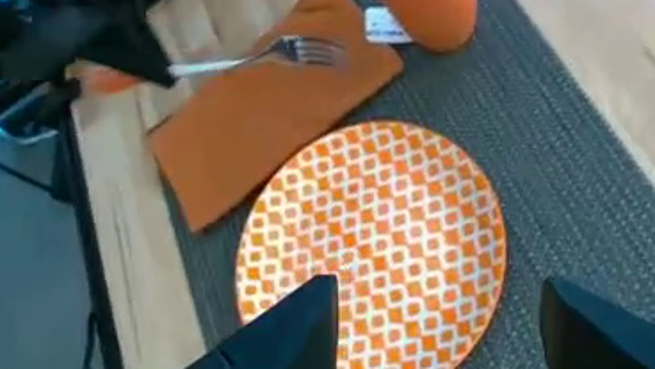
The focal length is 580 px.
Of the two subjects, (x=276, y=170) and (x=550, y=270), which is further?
(x=276, y=170)

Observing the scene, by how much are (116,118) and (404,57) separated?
0.321 metres

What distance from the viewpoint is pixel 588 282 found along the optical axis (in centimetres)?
36.7

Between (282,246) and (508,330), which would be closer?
(508,330)

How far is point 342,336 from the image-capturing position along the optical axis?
417 millimetres

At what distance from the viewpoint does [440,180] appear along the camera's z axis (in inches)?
16.66

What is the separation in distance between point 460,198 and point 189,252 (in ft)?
0.826

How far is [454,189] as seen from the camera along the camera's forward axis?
415 mm

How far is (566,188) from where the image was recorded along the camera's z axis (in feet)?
1.295

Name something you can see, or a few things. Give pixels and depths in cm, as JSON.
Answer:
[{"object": "fork", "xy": [258, 57], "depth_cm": 55.3}]

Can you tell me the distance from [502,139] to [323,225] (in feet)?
0.507

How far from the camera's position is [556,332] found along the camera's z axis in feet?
0.299

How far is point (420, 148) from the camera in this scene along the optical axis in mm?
437

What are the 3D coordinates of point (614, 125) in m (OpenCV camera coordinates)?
(0.207, -0.042, 0.395)

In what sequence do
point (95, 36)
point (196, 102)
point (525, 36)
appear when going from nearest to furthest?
point (95, 36), point (525, 36), point (196, 102)

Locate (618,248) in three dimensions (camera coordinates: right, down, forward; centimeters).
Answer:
(19.5, 4.3, 36.5)

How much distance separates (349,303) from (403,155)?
12.0 cm

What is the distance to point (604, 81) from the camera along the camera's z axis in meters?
0.409
